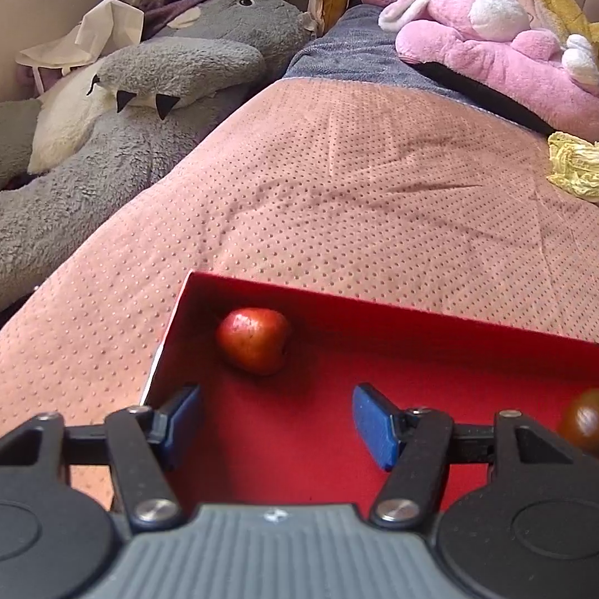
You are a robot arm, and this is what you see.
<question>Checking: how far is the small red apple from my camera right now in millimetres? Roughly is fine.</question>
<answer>roughly 170 mm</answer>
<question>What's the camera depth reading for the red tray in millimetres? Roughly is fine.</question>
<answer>roughly 167 mm</answer>
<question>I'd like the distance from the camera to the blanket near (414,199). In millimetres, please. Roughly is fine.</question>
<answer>roughly 303 mm</answer>
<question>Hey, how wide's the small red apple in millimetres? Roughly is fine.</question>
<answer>roughly 30 mm</answer>
